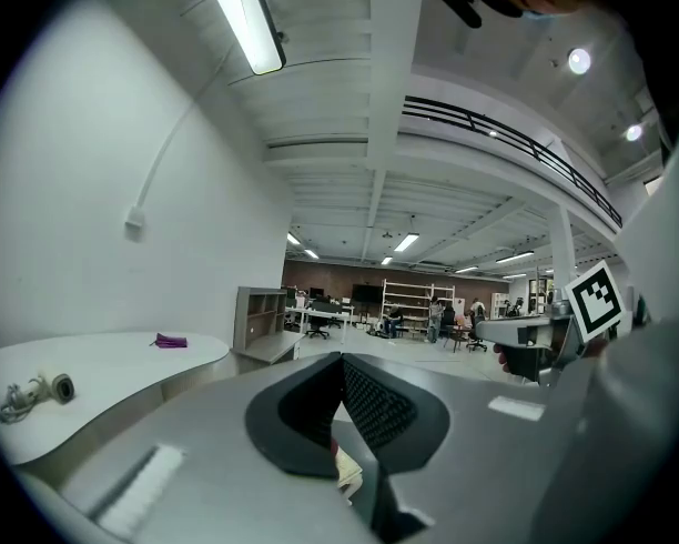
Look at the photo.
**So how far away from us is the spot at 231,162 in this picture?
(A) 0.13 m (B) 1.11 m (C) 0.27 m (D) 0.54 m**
B

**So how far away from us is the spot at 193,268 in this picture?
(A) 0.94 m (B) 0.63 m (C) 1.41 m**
A

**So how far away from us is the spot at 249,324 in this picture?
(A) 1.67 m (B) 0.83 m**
A

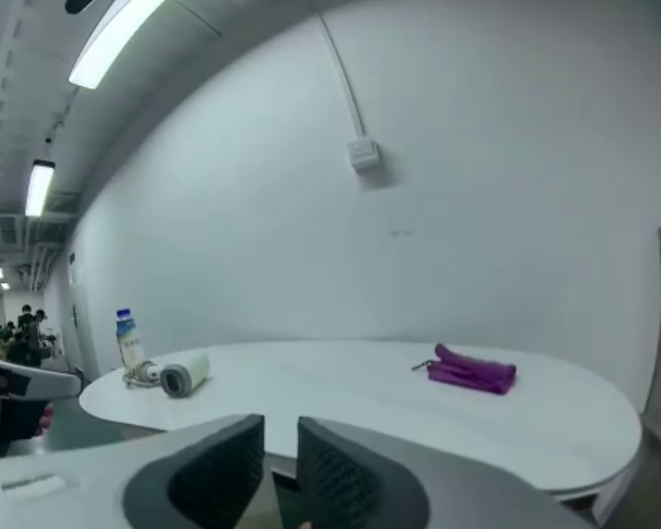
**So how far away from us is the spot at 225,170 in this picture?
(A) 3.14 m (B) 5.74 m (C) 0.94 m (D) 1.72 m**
C

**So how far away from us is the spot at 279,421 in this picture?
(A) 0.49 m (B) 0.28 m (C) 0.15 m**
B

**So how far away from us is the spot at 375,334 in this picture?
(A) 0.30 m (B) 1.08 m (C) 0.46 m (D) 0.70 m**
D

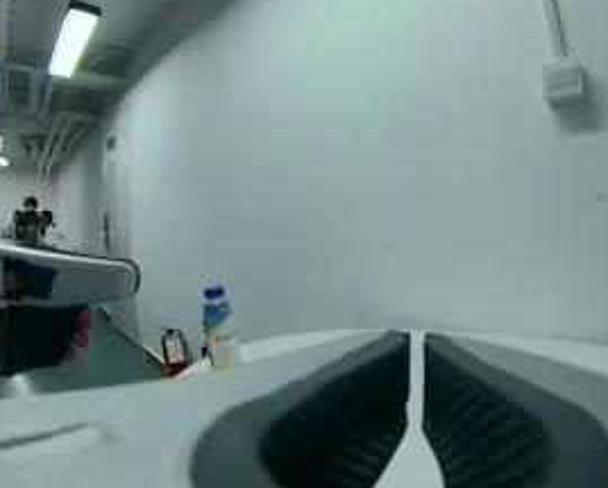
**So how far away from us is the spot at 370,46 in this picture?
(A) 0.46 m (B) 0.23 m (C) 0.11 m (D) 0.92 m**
D

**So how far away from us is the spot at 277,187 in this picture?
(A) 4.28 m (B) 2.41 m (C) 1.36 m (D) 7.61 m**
C

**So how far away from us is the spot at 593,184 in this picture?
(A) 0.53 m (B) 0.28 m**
A

